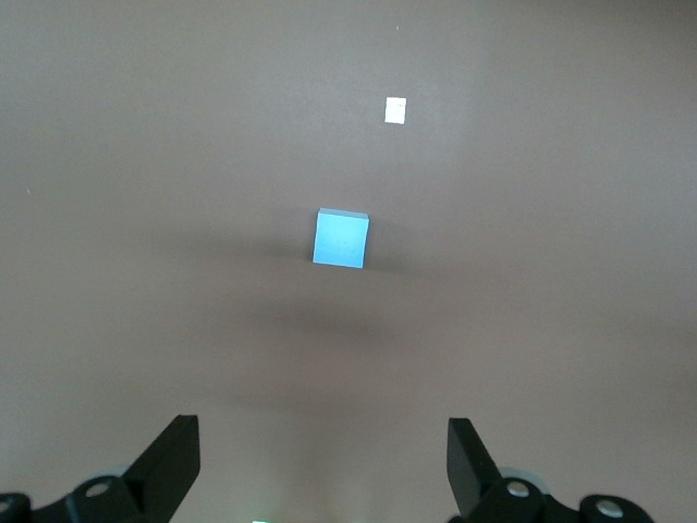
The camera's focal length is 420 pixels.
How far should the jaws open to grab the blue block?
2.4 inches
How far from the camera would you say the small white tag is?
20.3 inches
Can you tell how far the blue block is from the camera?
20.4 inches
